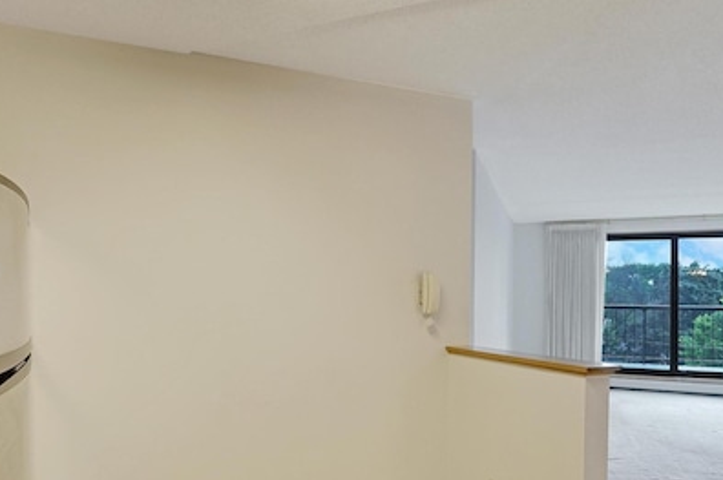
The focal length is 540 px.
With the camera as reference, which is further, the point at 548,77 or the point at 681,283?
the point at 681,283

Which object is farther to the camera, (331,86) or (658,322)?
(658,322)

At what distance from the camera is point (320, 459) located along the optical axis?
2578 mm

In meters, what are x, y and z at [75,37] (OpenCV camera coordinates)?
(-1.20, -0.84, 2.30)

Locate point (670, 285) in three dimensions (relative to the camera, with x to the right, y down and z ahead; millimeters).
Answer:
(4092, 630, 7356)

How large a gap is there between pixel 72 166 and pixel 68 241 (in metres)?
0.31

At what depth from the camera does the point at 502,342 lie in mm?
5952

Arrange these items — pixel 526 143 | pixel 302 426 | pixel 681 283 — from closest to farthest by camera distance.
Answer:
1. pixel 302 426
2. pixel 526 143
3. pixel 681 283

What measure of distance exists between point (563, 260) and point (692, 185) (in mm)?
2083

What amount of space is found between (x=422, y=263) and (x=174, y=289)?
1.29 metres

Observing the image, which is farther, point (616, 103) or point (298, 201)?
point (616, 103)

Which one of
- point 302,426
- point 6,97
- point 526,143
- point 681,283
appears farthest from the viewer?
point 681,283

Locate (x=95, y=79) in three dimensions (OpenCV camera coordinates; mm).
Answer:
(-1130, -675, 2319)

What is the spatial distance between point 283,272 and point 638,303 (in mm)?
6434

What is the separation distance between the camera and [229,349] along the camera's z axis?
2447 millimetres

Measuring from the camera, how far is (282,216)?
262 centimetres

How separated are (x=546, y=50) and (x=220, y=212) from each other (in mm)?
1634

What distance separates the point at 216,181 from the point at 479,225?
125 inches

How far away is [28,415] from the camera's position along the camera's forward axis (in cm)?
190

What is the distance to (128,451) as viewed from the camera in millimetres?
2225

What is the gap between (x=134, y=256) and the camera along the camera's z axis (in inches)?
90.9

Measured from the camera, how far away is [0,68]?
85.3 inches

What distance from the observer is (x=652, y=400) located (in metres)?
6.69
